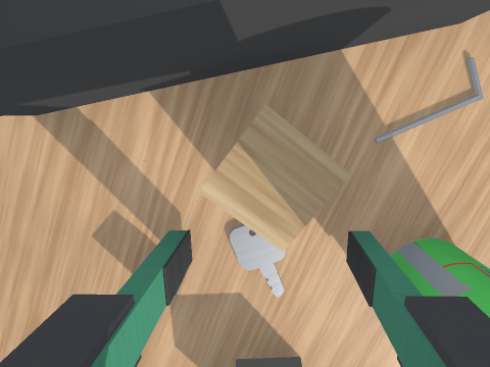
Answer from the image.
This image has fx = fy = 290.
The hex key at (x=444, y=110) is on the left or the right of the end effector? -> right
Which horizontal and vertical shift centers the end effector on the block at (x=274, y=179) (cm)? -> right 0.2; up 4.4
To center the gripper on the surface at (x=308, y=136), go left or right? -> right
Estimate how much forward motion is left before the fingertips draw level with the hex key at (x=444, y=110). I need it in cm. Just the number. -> 0.8
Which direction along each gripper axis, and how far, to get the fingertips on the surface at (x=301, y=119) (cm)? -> right 1.6; up 6.6; forward 0.8
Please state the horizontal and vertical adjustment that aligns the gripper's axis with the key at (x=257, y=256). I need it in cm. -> left 0.6; down 0.8
